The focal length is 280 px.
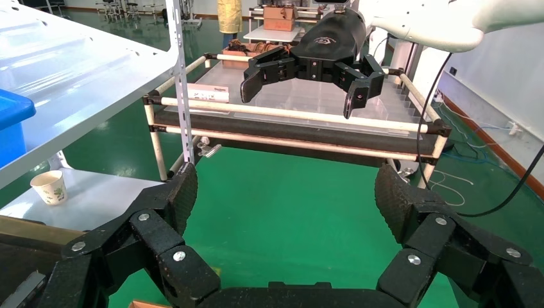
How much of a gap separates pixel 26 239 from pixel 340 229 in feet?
2.357

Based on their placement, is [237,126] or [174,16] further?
[237,126]

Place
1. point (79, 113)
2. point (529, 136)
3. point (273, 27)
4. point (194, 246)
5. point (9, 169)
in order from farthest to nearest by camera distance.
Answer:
point (273, 27) > point (529, 136) > point (194, 246) > point (79, 113) > point (9, 169)

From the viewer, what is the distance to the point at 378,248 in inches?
22.40

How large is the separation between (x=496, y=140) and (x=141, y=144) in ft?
9.557

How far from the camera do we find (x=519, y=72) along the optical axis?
2109 mm

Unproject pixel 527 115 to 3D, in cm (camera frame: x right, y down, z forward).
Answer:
(184.0, -30.5, 199.6)

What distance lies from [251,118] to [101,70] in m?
0.583

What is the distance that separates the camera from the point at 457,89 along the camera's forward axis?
2.877 metres

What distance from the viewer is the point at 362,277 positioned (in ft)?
1.682

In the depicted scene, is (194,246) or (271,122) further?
(271,122)

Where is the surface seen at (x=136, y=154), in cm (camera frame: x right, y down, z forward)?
(-105.5, -1.9, 215.3)

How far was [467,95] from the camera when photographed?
2.677m

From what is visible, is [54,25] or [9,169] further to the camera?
[54,25]

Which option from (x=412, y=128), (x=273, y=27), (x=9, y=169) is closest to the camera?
(x=9, y=169)

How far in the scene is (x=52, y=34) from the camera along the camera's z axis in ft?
2.023

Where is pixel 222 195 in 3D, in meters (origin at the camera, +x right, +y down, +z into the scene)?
(-0.120, 0.092, 0.675)

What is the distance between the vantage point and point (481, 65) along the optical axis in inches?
99.64

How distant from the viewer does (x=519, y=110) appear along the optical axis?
2.067 meters

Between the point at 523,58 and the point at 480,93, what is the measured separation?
473 mm

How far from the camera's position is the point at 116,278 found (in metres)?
0.101

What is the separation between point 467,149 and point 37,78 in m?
2.803

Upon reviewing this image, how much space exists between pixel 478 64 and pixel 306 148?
254.0cm
